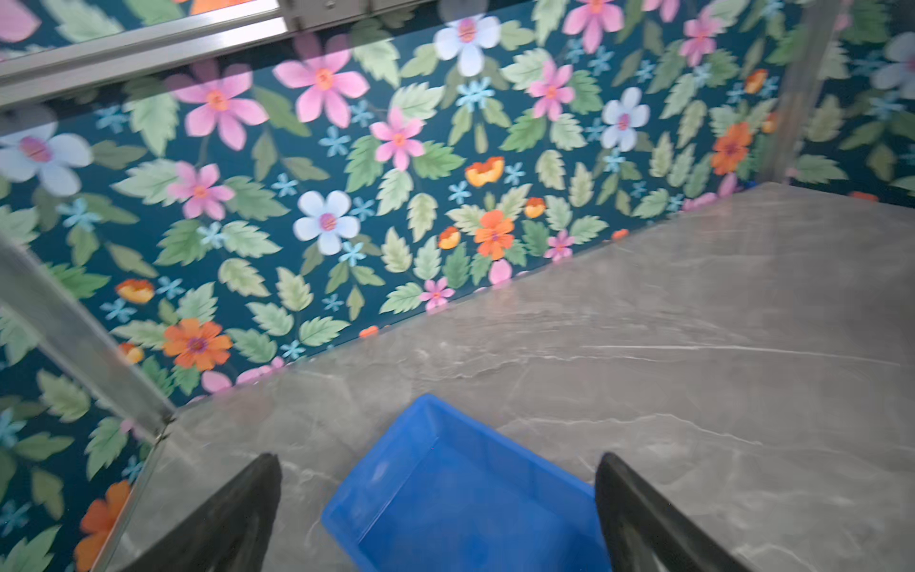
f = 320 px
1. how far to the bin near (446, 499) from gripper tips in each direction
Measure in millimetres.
right 10 millimetres, down 209 millimetres, forward 122 millimetres
